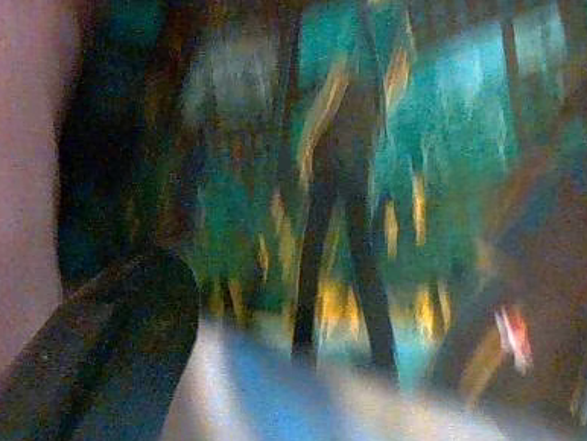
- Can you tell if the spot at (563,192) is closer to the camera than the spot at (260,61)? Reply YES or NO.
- YES
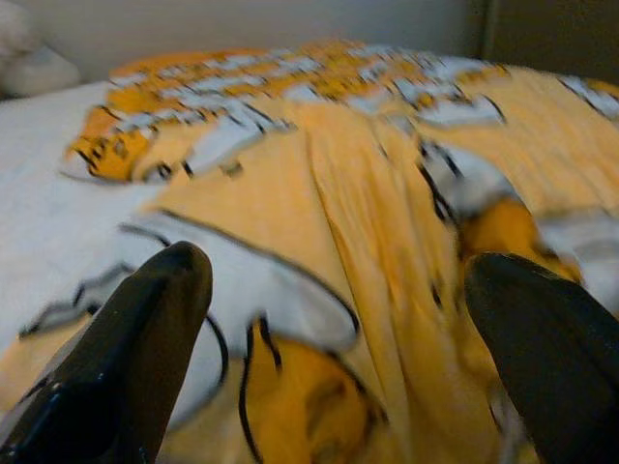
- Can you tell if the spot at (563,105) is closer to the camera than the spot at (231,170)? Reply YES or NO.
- NO
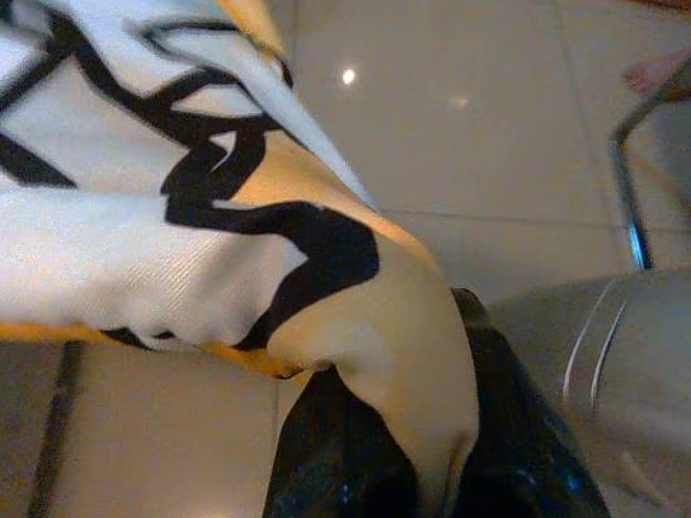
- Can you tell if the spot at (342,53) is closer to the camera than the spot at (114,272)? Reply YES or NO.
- NO
